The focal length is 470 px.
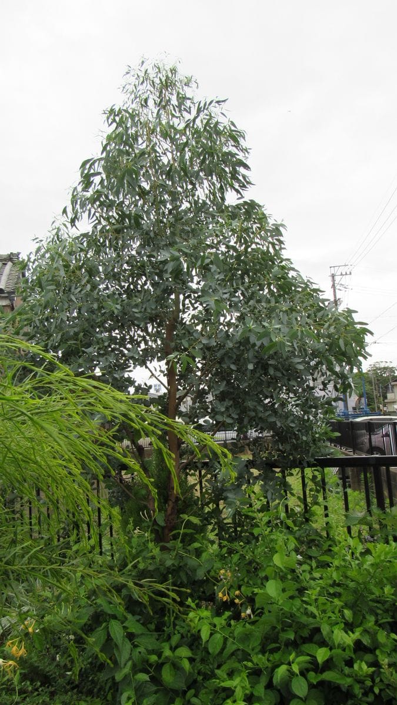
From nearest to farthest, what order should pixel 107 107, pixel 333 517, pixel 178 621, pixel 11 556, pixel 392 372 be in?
pixel 11 556 → pixel 178 621 → pixel 333 517 → pixel 107 107 → pixel 392 372

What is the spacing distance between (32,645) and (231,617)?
860 millimetres

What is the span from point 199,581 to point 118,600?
52 cm

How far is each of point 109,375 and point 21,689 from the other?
141 centimetres

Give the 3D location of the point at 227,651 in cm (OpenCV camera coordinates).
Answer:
(10, 99, 156)

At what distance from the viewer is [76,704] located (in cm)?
178

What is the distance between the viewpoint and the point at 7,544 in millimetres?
1496

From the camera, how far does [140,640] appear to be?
1.69 m

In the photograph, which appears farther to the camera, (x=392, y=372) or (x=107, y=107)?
(x=392, y=372)

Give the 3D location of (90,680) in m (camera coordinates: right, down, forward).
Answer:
(-0.45, 1.38, 1.99)

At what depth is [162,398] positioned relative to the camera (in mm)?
2758

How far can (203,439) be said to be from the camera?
5.14 ft

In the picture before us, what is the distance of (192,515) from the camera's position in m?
2.45

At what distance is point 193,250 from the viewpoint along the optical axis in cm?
235

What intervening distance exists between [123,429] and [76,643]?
38.4 inches

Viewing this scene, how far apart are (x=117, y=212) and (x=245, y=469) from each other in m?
1.52

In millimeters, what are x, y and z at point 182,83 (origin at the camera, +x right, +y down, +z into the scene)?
(-92, -1560, 2734)

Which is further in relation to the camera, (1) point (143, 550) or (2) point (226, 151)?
(2) point (226, 151)

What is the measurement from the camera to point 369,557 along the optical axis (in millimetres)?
1737

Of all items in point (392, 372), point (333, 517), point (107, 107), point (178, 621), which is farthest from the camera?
point (392, 372)

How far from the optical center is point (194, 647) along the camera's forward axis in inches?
69.4

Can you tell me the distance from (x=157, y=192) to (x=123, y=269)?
455 mm

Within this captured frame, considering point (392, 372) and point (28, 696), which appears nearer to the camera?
point (28, 696)
